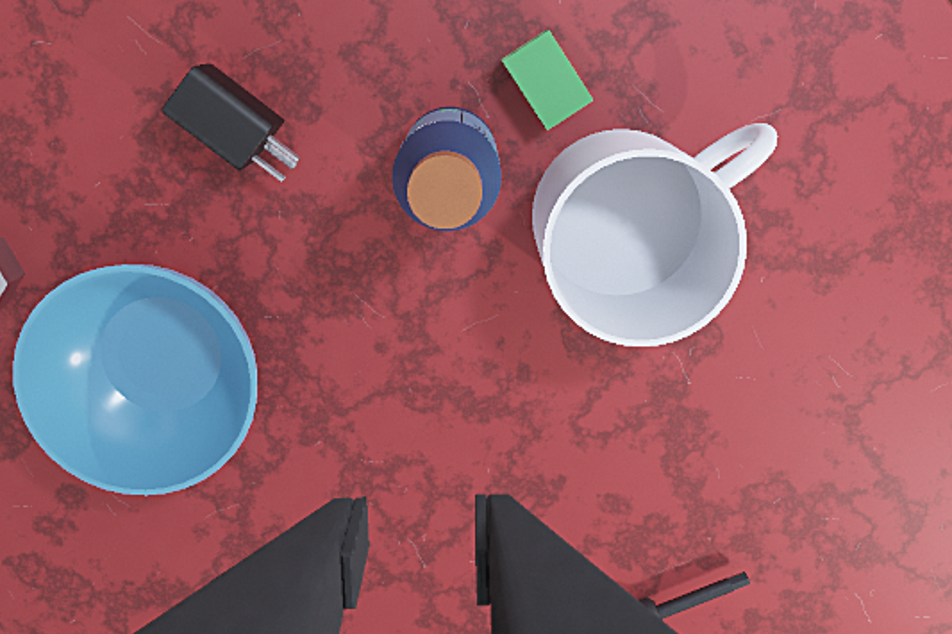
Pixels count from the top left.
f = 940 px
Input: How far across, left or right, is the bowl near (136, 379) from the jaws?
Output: About 0.175 m left, I think.
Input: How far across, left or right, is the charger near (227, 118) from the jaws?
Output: About 0.110 m left, I think.
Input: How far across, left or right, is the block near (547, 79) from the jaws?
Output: About 0.044 m right, I think.
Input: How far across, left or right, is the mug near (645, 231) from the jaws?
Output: About 0.098 m right, I think.
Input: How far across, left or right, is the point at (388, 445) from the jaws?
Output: About 0.039 m left, I think.
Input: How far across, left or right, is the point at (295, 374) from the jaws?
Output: About 0.090 m left, I think.
